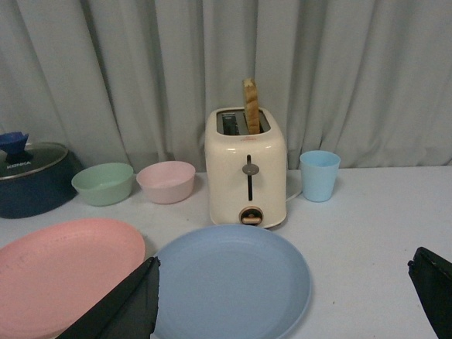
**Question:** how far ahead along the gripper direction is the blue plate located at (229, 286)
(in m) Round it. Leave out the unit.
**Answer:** 0.23

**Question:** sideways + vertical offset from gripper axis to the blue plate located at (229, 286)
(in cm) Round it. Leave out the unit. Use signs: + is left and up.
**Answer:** [+3, -26]

